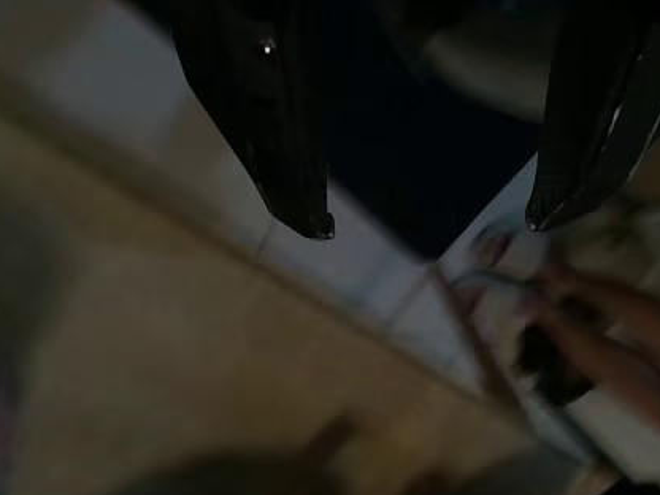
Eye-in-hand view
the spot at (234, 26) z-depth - 2.9 inches
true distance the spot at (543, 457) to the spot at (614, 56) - 8.2 inches
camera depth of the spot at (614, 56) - 2.9 inches
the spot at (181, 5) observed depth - 2.9 inches
